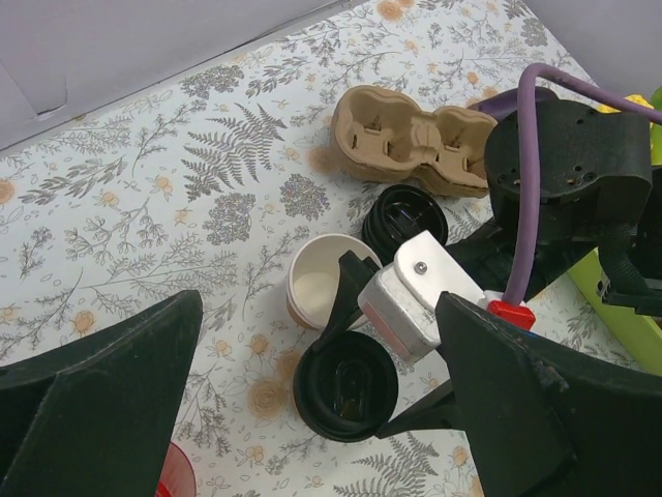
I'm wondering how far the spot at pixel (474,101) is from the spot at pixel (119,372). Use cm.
about 63.0 centimetres
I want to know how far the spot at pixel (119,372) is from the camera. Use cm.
about 9.0 centimetres
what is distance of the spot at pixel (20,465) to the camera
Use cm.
about 6.3 centimetres
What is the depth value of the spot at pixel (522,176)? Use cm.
about 18.0 centimetres
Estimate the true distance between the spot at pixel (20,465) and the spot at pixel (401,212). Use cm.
about 43.1 centimetres
